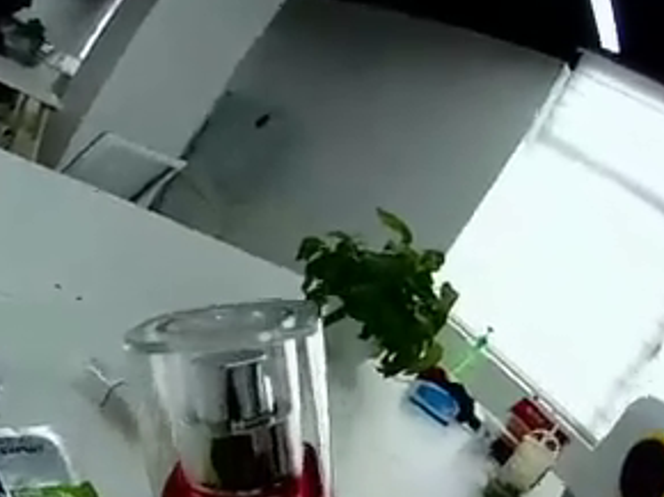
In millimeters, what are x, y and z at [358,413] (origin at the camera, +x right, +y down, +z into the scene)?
(56, 310, 882)

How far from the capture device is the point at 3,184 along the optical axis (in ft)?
2.45

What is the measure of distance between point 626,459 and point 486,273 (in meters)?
2.48

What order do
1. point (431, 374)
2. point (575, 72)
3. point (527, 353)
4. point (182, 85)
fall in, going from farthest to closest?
point (182, 85) > point (575, 72) > point (527, 353) > point (431, 374)

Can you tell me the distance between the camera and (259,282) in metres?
1.32

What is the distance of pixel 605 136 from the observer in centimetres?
233.3

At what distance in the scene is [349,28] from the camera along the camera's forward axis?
3.53 m

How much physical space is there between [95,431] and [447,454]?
829 millimetres

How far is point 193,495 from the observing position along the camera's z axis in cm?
8.3

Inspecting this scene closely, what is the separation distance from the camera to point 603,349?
2.05 m

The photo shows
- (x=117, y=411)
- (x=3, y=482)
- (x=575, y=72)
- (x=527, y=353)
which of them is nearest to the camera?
(x=3, y=482)

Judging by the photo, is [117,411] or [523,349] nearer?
[117,411]

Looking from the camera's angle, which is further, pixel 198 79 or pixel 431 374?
pixel 198 79

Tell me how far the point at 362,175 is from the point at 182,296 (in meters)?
2.31

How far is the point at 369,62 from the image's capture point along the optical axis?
3307 millimetres

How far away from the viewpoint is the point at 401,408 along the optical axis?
108.6cm

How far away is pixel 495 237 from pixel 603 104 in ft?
3.43

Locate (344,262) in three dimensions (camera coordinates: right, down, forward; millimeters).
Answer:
(27, 29, 1034)

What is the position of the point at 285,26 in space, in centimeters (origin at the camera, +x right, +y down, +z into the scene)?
(-34.7, -194.7, 390.5)

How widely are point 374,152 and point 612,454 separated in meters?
2.99

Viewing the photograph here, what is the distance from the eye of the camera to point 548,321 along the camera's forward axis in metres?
2.25

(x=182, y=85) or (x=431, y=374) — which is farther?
(x=182, y=85)

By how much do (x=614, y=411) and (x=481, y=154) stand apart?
155.4 cm
